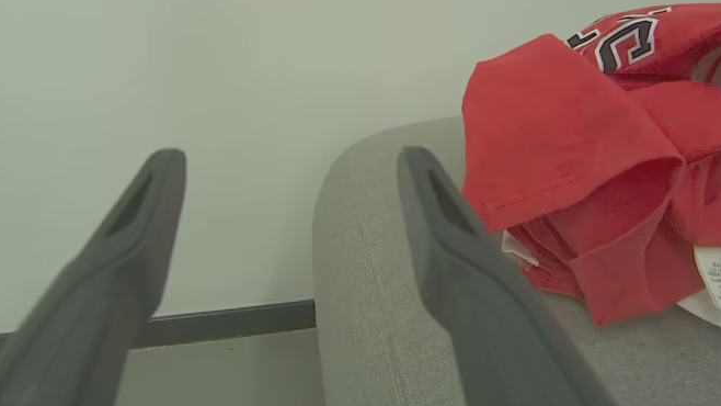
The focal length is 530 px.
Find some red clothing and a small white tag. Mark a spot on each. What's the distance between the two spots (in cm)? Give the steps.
Red clothing: at (574, 153), depth ~ 27.1 cm
Small white tag: at (720, 266), depth ~ 25.5 cm
Difference across the image ~ 8.6 cm
Depth difference = 27.1 - 25.5 = 1.6 cm
Total distance = sqrt(difference across the image**2 + depth difference**2) = sqrt(8.6**2 + 1.6**2) = 8.7 cm
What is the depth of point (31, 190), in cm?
66.6
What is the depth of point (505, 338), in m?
0.070
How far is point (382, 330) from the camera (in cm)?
33.9
